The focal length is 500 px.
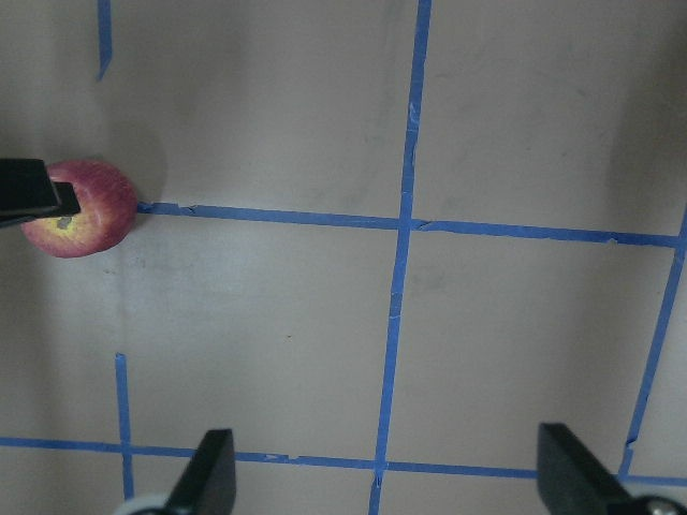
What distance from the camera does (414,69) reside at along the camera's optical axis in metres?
0.39

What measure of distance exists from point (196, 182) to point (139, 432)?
249mm

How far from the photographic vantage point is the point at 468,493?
1.608 ft

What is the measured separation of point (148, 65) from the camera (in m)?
0.39

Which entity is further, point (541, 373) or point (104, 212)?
point (541, 373)

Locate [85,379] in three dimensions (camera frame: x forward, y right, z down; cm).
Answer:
(46.1, -24.1, 11.3)

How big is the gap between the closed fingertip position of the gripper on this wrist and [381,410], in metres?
0.32

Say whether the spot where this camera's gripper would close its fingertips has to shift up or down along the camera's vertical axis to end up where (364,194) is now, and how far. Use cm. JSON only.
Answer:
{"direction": "up", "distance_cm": 11.0}

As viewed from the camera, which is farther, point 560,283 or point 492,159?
point 560,283

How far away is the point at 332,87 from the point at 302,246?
5.15 inches

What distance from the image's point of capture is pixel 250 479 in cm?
48.8

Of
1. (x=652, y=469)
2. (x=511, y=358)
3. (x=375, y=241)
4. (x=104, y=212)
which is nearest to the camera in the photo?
(x=104, y=212)

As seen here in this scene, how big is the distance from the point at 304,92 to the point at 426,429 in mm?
322

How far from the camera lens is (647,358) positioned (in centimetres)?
45.0

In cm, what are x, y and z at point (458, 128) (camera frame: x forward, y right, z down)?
(39.7, 9.0, -10.3)

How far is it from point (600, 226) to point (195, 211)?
0.34 meters

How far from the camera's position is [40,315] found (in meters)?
0.44

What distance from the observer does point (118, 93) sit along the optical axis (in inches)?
15.46

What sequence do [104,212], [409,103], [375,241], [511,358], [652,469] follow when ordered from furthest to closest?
1. [652,469]
2. [511,358]
3. [375,241]
4. [409,103]
5. [104,212]

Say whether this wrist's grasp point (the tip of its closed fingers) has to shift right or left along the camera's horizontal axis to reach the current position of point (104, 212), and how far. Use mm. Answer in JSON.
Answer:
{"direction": "left", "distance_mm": 188}

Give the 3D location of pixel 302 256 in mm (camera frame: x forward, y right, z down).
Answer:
(427, -37, -1)

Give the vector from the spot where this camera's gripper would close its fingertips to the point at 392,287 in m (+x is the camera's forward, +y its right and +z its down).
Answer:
(0.273, 0.029, -0.032)

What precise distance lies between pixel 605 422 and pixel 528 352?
0.11 metres

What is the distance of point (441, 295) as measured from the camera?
1.428 feet

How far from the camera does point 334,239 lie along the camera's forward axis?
1.387 ft

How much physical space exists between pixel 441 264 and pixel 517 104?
141mm

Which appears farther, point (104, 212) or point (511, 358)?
point (511, 358)
